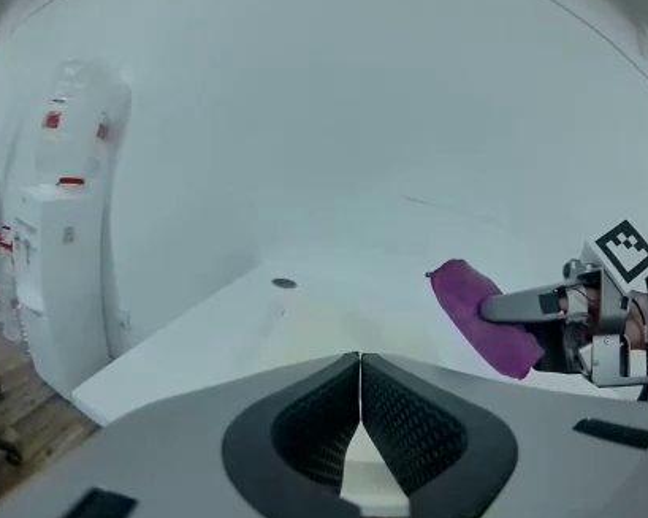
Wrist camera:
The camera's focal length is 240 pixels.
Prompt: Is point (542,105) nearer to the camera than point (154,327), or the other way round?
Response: point (542,105)

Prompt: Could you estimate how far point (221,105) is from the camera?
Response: approx. 70 centimetres

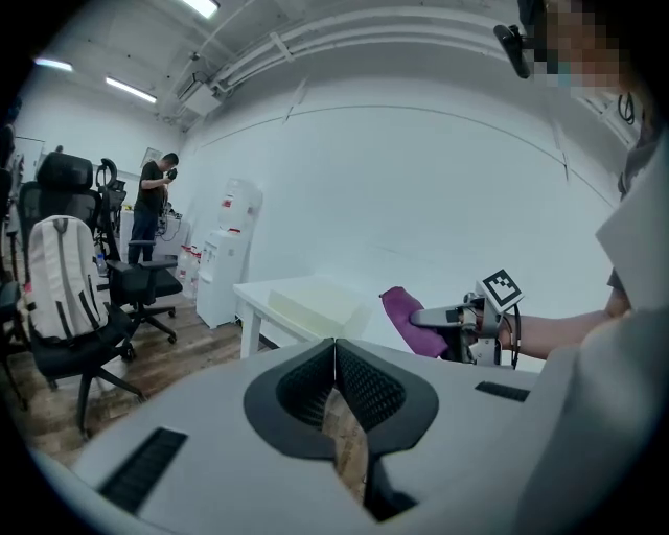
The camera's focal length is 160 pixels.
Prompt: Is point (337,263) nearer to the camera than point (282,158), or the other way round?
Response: point (337,263)

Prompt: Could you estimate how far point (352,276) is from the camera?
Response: approx. 100 centimetres

